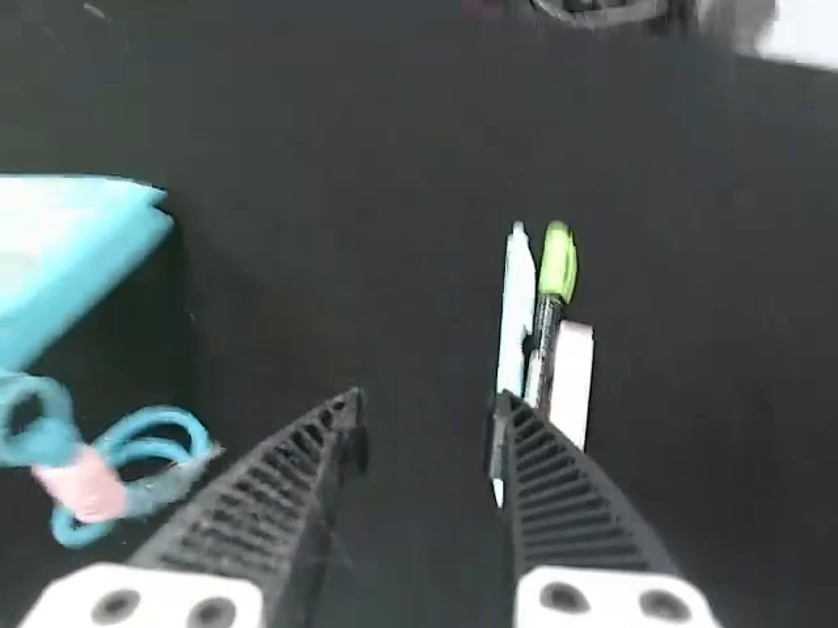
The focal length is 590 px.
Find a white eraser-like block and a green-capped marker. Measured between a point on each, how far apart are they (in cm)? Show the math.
White eraser-like block: pixel (571, 380), depth: about 27.1 cm
Green-capped marker: pixel (553, 281), depth: about 28.9 cm
Gap in the image plane: about 4.6 cm
Depth gap = 28.9 - 27.1 = 1.8 cm
Total distance = sqrt(gap in the image plane^2 + depth gap^2) = sqrt(4.6^2 + 1.8^2) = 4.9 cm
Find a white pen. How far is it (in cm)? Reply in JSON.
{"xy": [512, 308], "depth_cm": 28.9}
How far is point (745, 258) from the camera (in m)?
0.305
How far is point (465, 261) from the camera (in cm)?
30.3
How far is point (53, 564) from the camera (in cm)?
24.2
